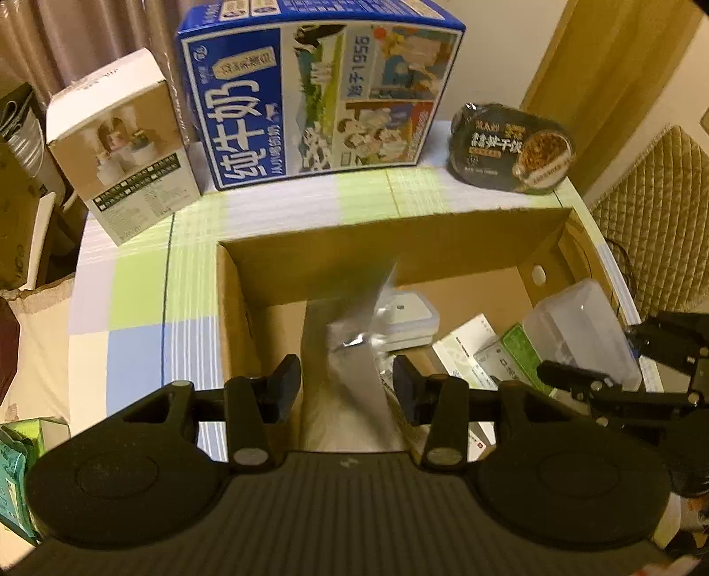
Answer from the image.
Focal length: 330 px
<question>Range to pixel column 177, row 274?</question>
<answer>33.9 cm.</answer>
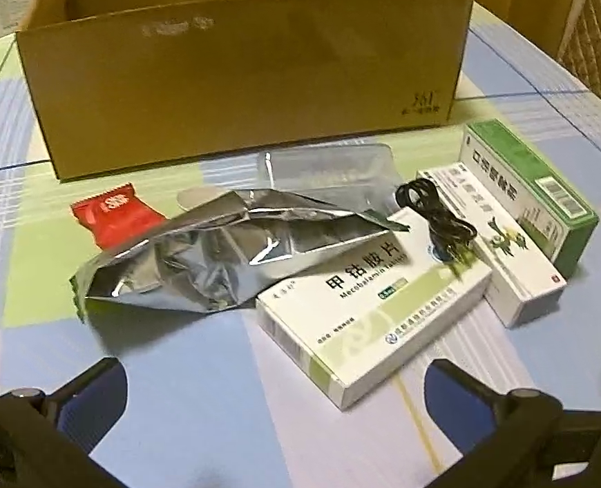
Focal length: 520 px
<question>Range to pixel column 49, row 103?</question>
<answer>31.4 cm.</answer>
